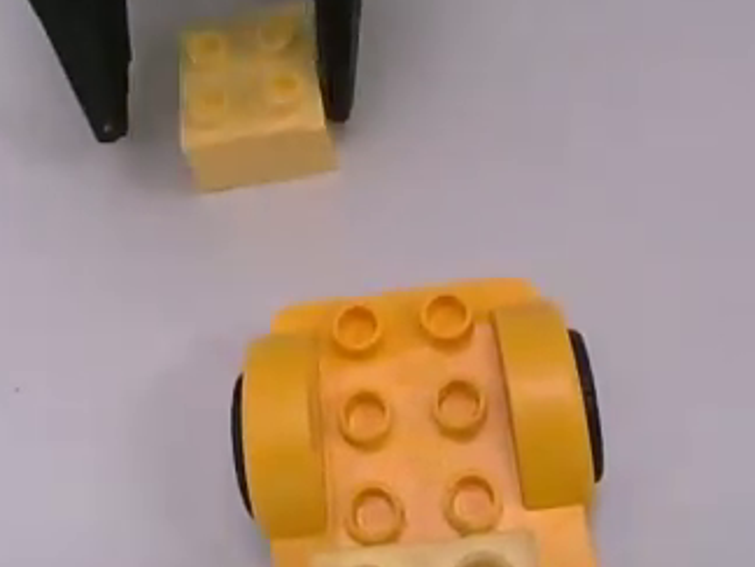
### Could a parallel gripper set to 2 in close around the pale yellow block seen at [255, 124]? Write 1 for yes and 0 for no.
1

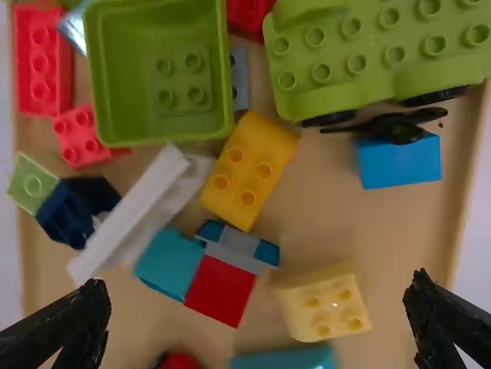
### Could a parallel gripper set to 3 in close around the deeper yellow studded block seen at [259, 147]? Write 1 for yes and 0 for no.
1

